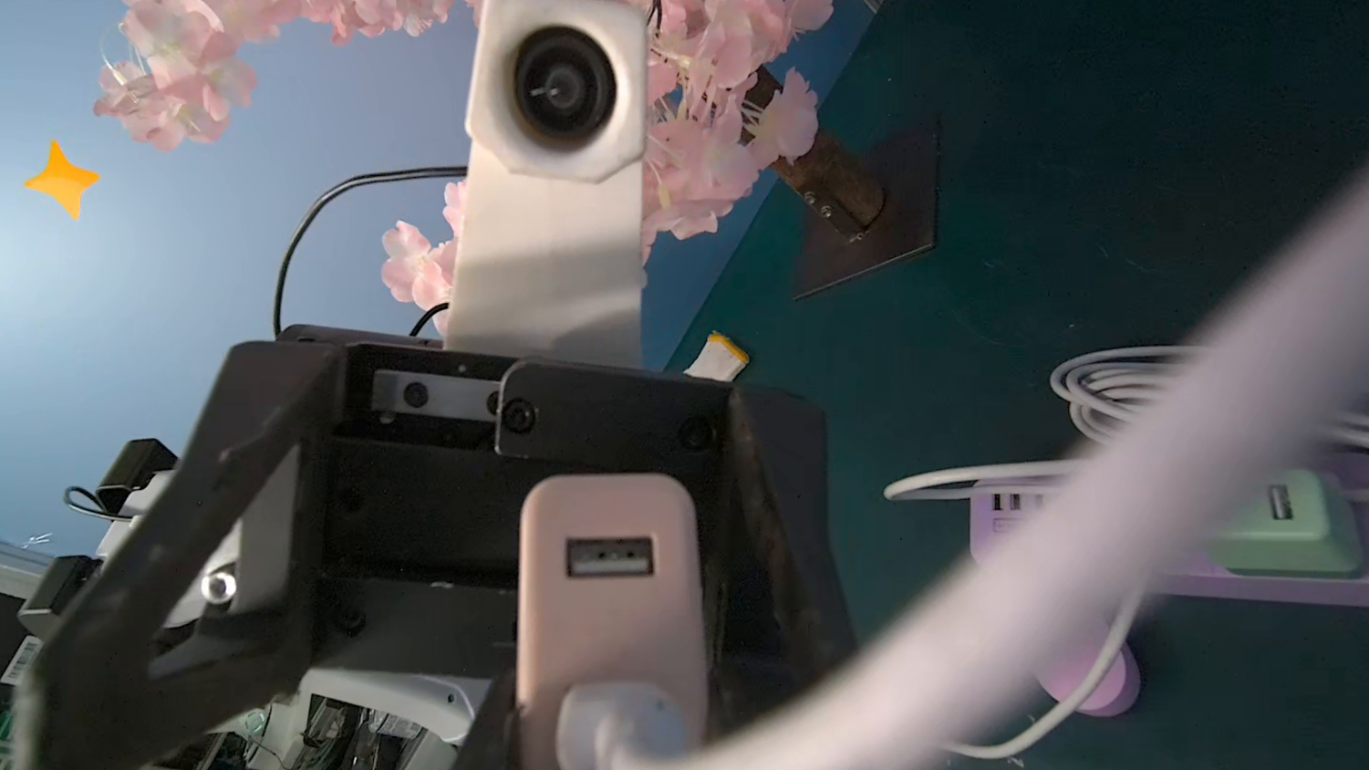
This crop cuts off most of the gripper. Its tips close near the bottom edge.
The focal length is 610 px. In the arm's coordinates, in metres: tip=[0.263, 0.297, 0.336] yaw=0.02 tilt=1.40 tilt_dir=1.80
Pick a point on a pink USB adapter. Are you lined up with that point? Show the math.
Pink USB adapter: pixel (610, 572)
Going straight down, the gripper lands at: (605, 712)
Gap right in the picture: about 0.015 m
Gap up in the picture: about 0.011 m
Picture right, in the arm's axes = (cos(yaw), sin(yaw)) = (cos(0.02), sin(0.02)) = (1.000, 0.020)
Picture up, in the arm's axes = (-sin(yaw), cos(yaw)) = (-0.020, 1.000)
Move = gap right * picture right + gap up * picture up = 0.015 * (1.000, 0.020) + 0.011 * (-0.020, 1.000) = (0.015, 0.011) m
New position = tip + move = (0.263, 0.297) + (0.015, 0.011) = (0.278, 0.308) m
Distance to move = sqrt(0.015^2 + 0.011^2) = 0.019 m
Lined up (within 0.02 m)? 0.019 < 0.02, so yes
